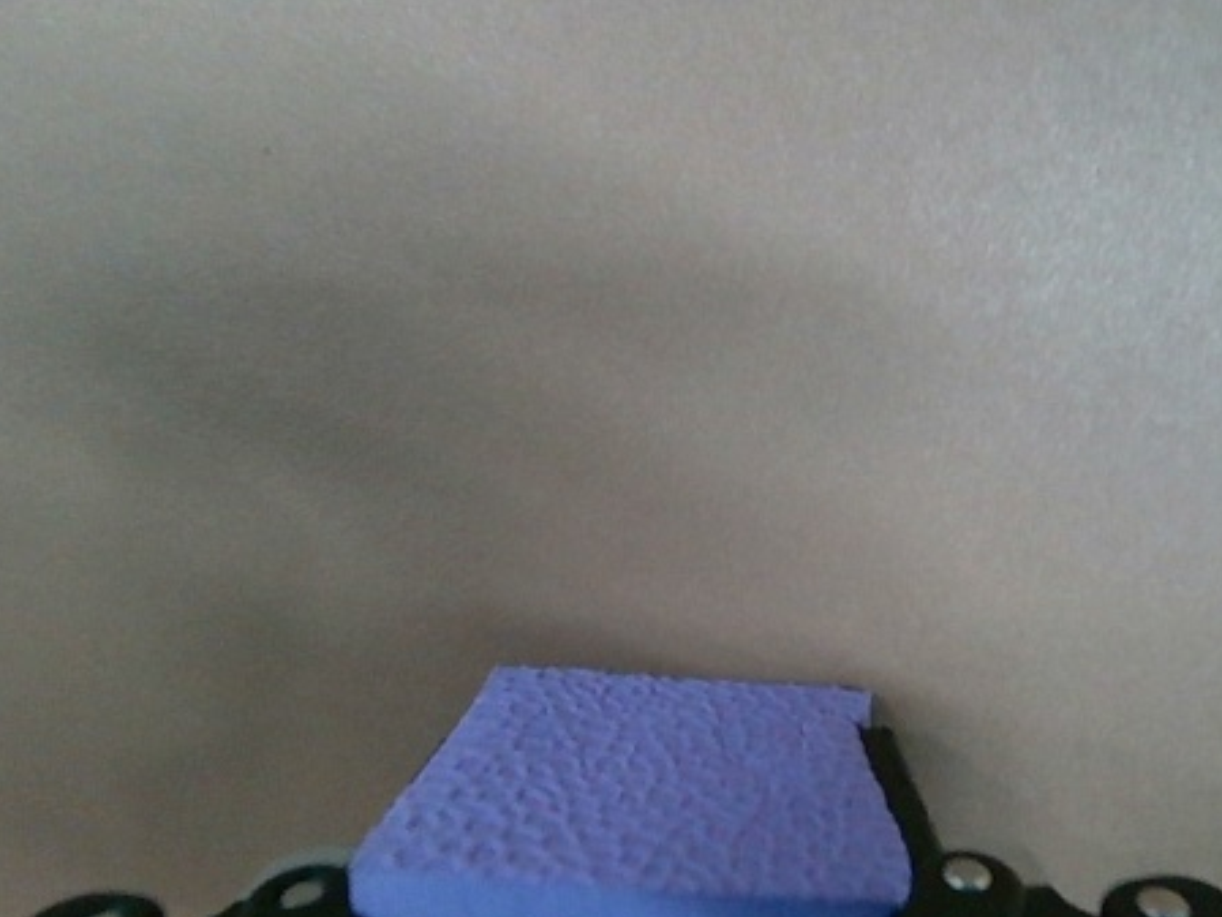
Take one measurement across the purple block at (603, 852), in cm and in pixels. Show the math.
True size ≈ 5.8 cm
Edges: (368, 836), (908, 874)
Apparent size = √((908 - 368)² + (874 - 836)²) = 541 px
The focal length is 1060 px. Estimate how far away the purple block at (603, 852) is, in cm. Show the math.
Distance from the camera = focal length · true size / apparent size = 1060 · 5.8 / 541 = 11.4 cm
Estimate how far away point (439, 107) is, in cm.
15.1
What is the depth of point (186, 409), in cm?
15.9
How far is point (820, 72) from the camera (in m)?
0.15
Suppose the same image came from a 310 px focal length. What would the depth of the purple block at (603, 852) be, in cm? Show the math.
Distance from the camera = focal length · true size / apparent size = 310 · 5.8 / 541 = 3.3 cm
